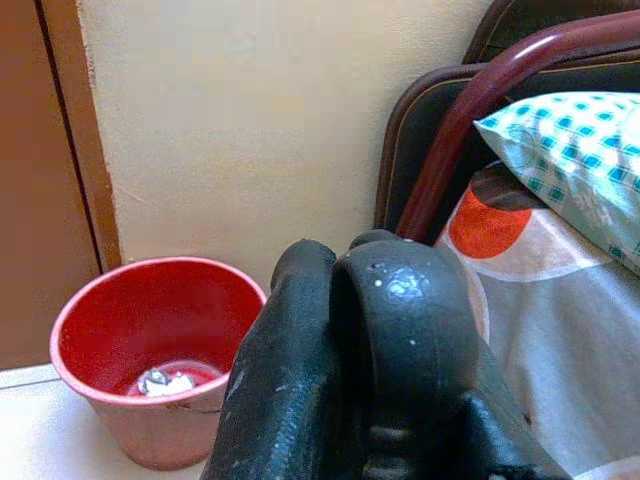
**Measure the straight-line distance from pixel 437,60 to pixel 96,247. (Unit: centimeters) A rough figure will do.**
Approximately 60 centimetres

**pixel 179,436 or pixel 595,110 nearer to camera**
Pixel 595,110

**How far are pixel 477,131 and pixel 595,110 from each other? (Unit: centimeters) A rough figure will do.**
Approximately 13 centimetres

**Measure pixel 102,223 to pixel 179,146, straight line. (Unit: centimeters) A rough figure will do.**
Approximately 18 centimetres

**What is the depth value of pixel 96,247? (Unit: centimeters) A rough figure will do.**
Approximately 64 centimetres

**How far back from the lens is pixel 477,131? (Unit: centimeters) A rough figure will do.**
Approximately 53 centimetres

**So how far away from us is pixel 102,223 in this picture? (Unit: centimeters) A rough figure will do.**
Approximately 61 centimetres

